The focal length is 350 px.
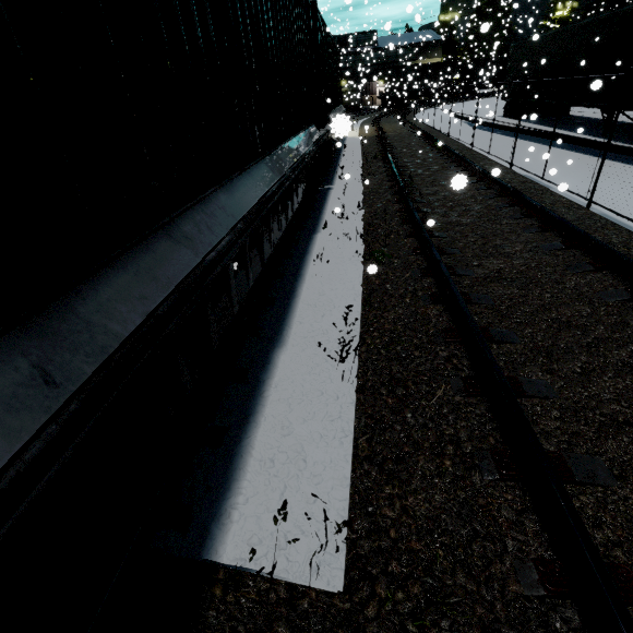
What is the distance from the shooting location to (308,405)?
3003 millimetres

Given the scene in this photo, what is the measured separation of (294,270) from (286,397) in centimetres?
253

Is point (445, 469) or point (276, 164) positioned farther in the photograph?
point (276, 164)

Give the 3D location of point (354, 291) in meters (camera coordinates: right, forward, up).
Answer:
(0.50, 4.71, 0.33)

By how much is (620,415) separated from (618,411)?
31mm

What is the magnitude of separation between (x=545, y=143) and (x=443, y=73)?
39.3 metres

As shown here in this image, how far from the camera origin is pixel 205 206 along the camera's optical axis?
2.32 meters

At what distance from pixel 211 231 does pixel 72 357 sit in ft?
4.17

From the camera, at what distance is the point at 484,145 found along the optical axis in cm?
1507

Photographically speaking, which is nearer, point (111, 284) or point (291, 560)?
point (111, 284)

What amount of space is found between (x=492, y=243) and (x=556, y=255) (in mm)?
855

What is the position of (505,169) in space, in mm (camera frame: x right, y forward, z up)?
(5353, 10018, 4164)

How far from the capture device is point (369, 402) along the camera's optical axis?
3.07 metres

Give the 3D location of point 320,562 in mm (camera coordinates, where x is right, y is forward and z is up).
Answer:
(19, 2031, -1410)

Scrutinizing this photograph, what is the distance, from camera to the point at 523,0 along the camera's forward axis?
56102mm

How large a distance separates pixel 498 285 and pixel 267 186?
3049 mm

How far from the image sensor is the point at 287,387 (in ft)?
10.3

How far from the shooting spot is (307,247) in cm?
588

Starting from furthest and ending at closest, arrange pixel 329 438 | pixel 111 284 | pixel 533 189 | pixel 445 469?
pixel 533 189, pixel 329 438, pixel 445 469, pixel 111 284

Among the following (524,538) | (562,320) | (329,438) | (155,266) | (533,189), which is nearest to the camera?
(155,266)

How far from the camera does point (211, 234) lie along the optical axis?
221cm

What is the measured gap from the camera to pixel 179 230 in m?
1.97

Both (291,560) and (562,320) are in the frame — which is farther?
(562,320)
